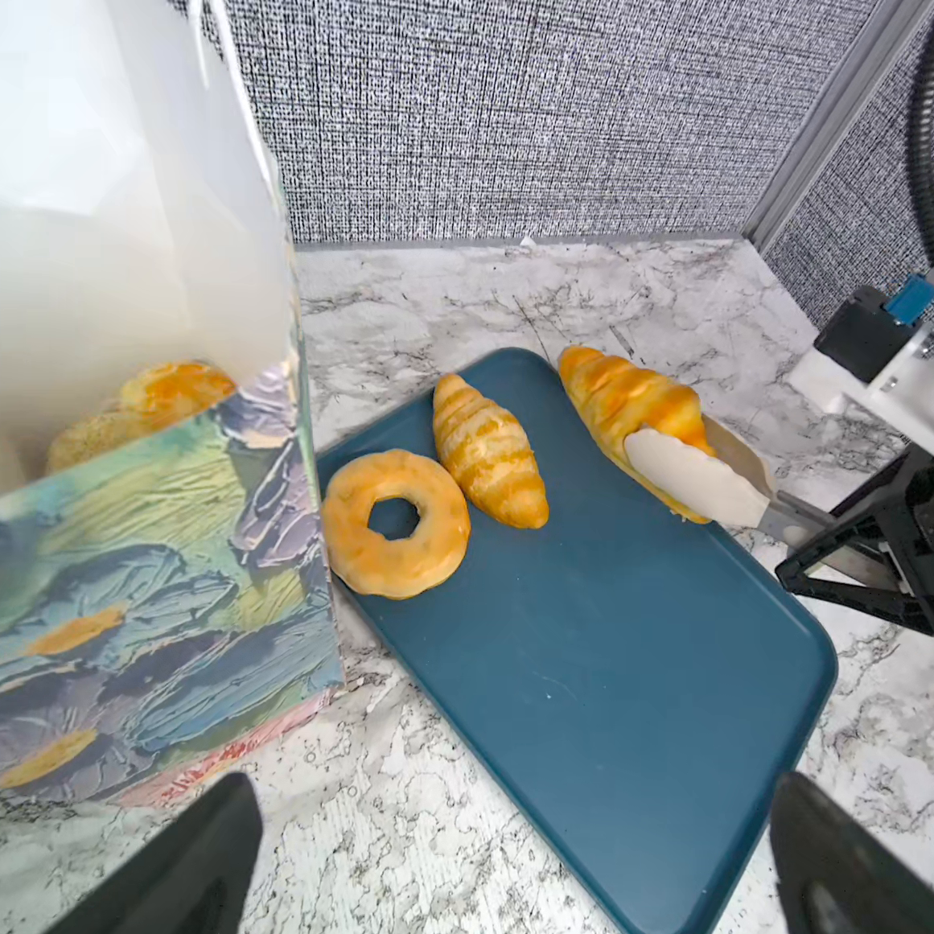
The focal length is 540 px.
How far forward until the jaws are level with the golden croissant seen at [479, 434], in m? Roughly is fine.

Approximately 0.31 m.

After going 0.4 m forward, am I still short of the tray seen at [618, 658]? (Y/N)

N.

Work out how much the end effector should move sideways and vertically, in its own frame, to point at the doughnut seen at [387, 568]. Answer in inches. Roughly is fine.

Left by 3 in; down by 4 in.

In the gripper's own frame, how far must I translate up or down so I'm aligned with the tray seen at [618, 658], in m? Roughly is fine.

Down by 0.18 m.

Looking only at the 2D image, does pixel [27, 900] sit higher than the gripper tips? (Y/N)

N.

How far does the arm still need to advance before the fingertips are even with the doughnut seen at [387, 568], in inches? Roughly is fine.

Approximately 9 in.

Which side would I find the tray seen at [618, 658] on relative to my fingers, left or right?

Right.

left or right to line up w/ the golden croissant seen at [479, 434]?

Left.

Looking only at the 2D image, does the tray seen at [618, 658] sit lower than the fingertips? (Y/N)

N.

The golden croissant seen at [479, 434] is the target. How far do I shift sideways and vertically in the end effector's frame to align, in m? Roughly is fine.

Left by 0.02 m; down by 0.05 m.

